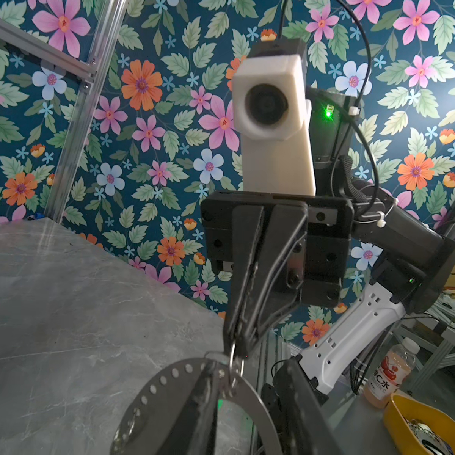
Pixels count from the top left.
- depth of the bottle near (397,365): 674mm
- length (the bottle near (397,365)): 198mm
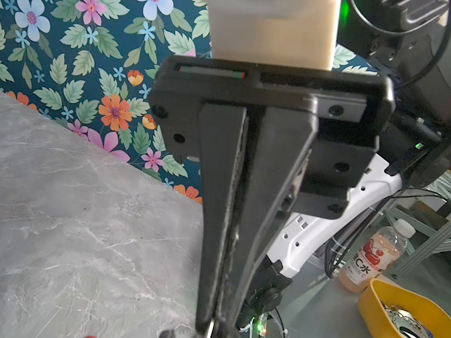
- depth of the bottle near (386,244): 654mm
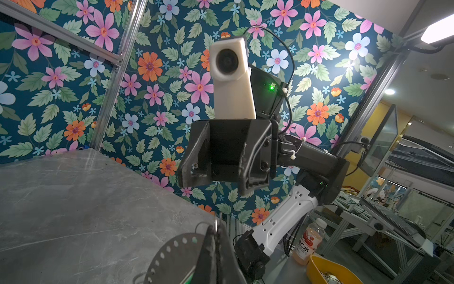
- depth of the bottle near (311,240): 659mm
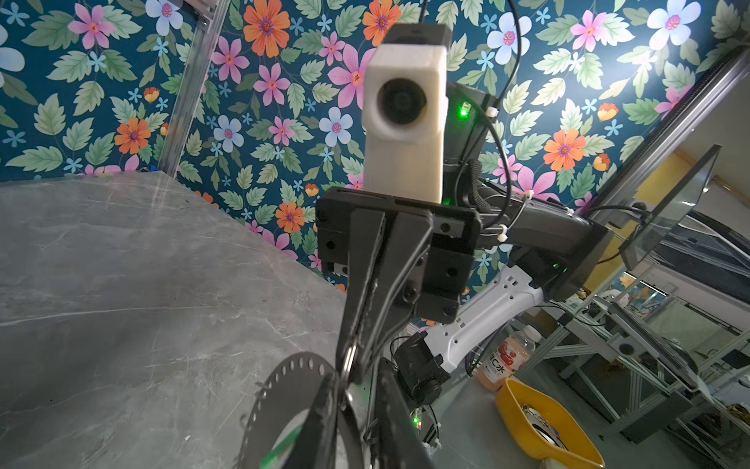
- depth of the yellow bin near (540,403): 732mm
